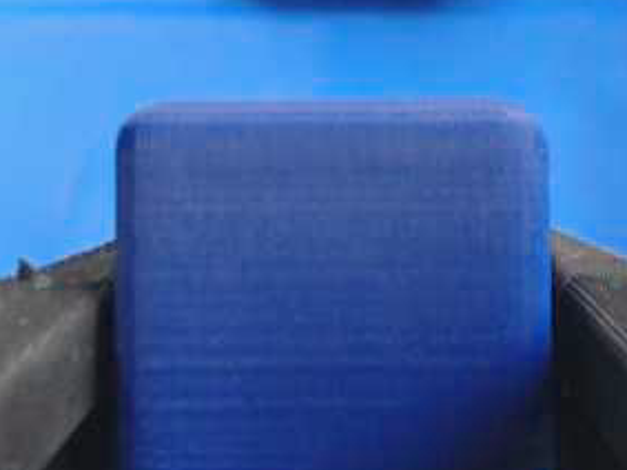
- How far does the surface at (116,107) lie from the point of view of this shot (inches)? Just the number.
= 22.2
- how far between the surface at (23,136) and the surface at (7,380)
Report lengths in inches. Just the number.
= 17.8
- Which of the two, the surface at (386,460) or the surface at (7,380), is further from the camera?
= surface at (386,460)
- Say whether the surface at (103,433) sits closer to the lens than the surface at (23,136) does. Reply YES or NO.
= YES
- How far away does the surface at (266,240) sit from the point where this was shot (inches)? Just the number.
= 5.4
